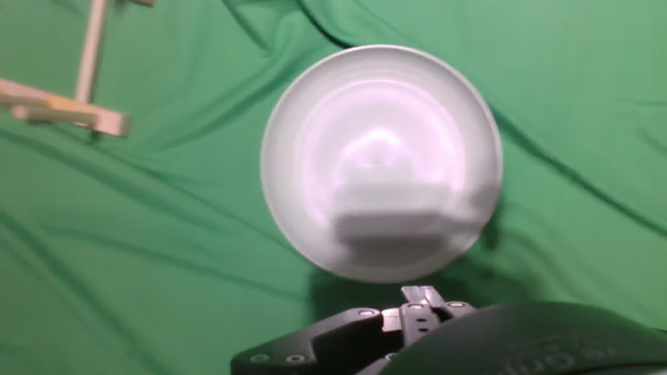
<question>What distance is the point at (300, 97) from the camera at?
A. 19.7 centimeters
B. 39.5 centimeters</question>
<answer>B</answer>
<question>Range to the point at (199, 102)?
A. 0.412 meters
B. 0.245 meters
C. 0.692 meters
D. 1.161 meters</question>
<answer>A</answer>
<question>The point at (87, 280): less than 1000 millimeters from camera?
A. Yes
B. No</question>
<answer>A</answer>
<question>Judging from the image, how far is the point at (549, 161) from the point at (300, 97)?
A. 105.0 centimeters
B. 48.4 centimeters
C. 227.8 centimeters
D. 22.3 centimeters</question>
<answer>D</answer>
